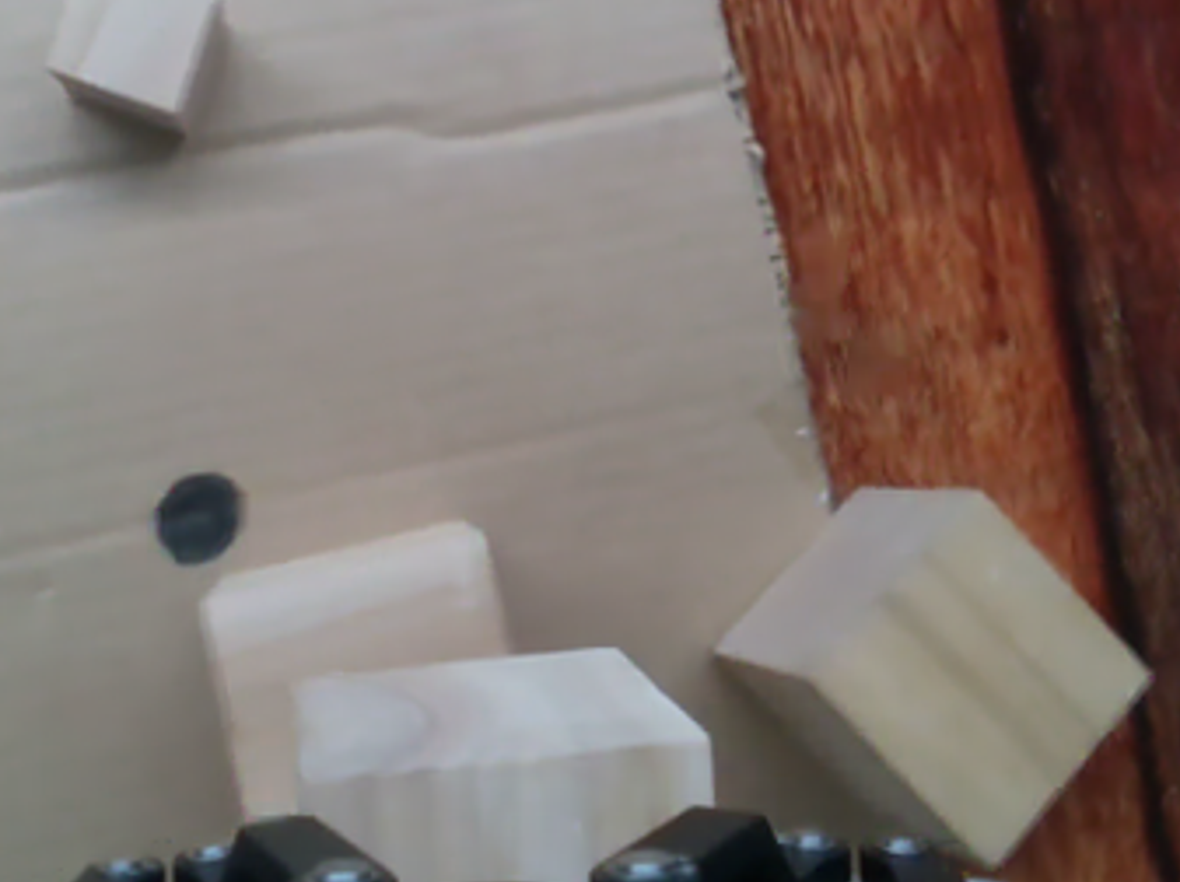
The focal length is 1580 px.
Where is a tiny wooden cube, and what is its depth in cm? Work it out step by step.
Position in the image: (950, 677)
Endpoints: (818, 543), (1060, 785)
Apparent size = sqrt((1060 - 818)^2 + (785 - 543)^2) = 342 px
Real size: about 7.8 cm
Distance from the camera = focal length * real size / apparent size = 1580 * 7.8 / 342 = 36.0 cm
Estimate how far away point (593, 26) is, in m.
0.402
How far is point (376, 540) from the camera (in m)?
0.390
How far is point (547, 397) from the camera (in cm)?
39.7
